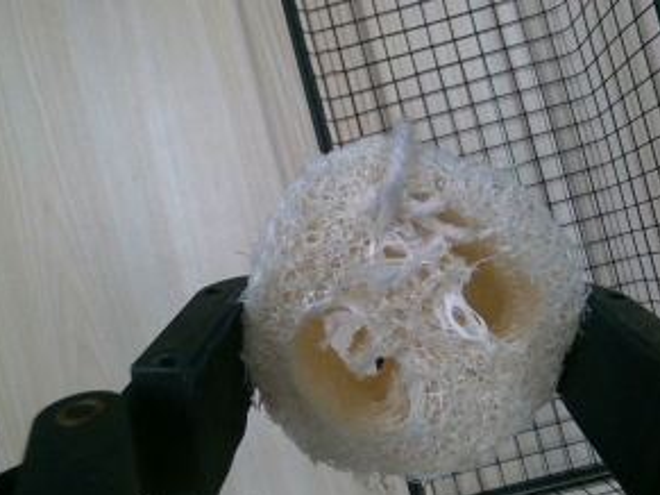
Operator: To get to the loofah at (416, 291), must the basket at (534, 85) move right or left in the picture?
1. right
2. left
Robot: 2. left
Operator: compared to the basket at (534, 85), is the loofah at (416, 291) farther from or closer to the camera?
1. farther
2. closer
Robot: 2. closer
Operator: Based on the image, is the loofah at (416, 291) less than 30 mm across?
1. Yes
2. No
Robot: 2. No
Operator: If the basket at (534, 85) were slid to the loofah at (416, 291), which way would it move in the image, down or up?
1. up
2. down
Robot: 2. down
